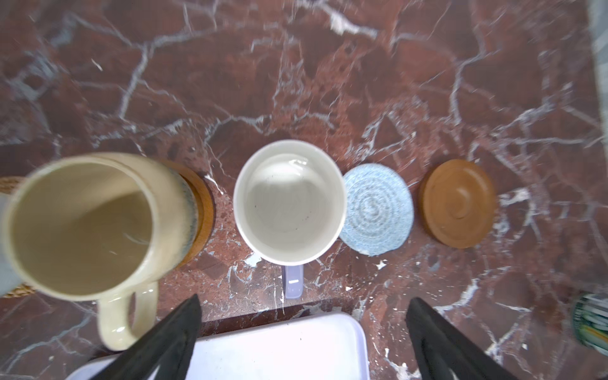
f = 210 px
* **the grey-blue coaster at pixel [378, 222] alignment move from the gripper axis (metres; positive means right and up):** [0.095, -0.065]
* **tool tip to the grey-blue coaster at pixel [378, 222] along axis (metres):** 0.156
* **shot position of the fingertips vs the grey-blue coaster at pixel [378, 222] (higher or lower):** lower
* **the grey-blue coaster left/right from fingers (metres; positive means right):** 0.095
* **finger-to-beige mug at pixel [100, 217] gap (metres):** 0.208
